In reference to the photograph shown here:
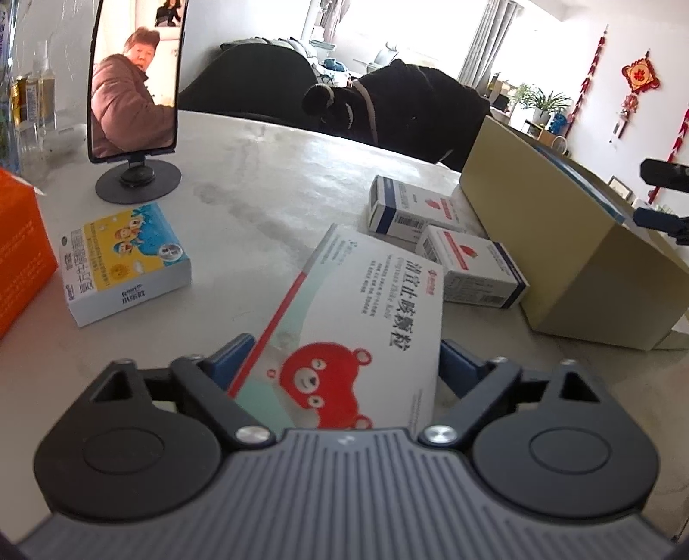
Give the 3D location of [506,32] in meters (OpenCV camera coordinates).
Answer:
(2.295, -3.366, 3.260)

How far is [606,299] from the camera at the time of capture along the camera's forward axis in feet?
0.662

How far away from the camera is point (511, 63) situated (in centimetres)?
349.0

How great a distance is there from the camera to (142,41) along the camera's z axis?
0.156 metres

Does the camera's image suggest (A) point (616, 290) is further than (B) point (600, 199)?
No

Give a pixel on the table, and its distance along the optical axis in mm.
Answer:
(259, 172), 311 mm

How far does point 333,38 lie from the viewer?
3.658 m

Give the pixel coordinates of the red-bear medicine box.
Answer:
[358,328]

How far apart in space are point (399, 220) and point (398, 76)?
81.7cm

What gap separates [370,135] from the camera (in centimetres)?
89.5

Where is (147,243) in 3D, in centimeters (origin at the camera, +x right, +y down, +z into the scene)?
(-11.8, -1.4, 16.3)

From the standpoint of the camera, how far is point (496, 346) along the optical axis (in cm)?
21.2

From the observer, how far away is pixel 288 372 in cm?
11.0

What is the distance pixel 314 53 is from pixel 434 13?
208.5 centimetres

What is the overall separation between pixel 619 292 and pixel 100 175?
19.09 inches

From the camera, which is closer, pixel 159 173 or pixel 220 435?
pixel 220 435

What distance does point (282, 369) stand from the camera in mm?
110

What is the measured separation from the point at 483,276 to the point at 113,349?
24.3 centimetres

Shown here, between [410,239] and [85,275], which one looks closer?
[85,275]
